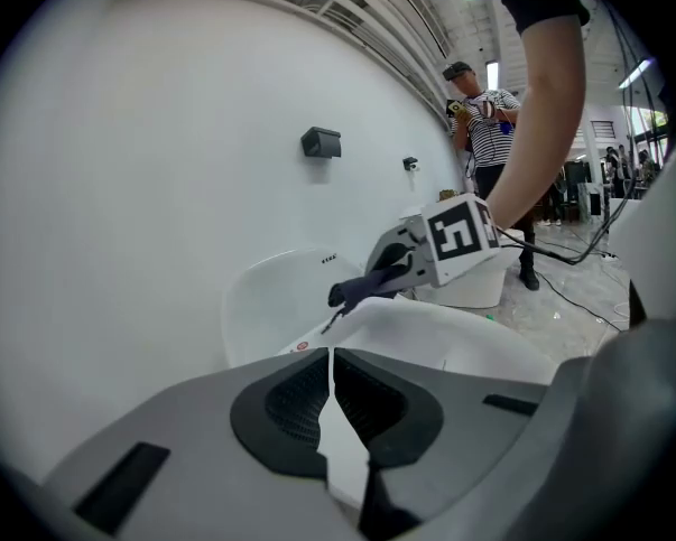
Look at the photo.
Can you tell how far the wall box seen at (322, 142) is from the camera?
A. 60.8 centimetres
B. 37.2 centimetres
A
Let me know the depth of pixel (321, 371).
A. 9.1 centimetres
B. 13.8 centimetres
A
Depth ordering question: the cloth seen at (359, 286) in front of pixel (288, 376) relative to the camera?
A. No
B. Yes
A
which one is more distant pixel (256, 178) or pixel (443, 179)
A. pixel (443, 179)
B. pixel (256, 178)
A
